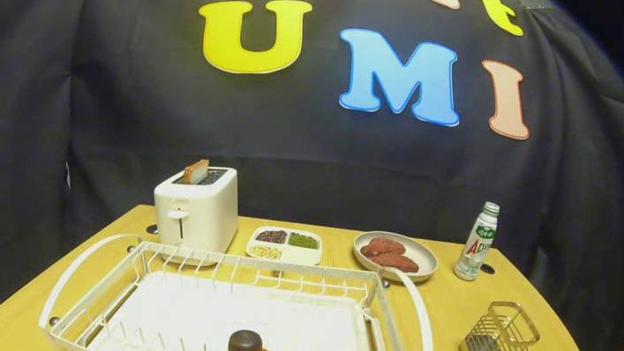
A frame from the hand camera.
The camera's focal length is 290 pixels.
Query: Say the depth of the white dish rack at 240,317.
A: 35 cm B: 76 cm C: 166 cm D: 359 cm
Result: A
Query: Say the depth of pixel 424,133.
A: 80 cm B: 43 cm
Result: A
Query: Say the depth of pixel 63,147.
A: 67 cm B: 32 cm
Result: A
Query: Say the depth of pixel 436,155.
A: 166 cm B: 703 cm C: 81 cm D: 342 cm
Result: C
Query: Say the depth of pixel 264,175.
A: 125 cm B: 79 cm
Result: B
Query: Say the depth of pixel 323,308.
A: 41 cm B: 18 cm C: 61 cm D: 27 cm
Result: A
Query: What's the range from the camera to pixel 299,106?
A: 77 cm B: 39 cm
Result: A
Query: Estimate how far from the lens pixel 458,280 is.
A: 14 cm B: 58 cm C: 7 cm D: 29 cm
Result: B
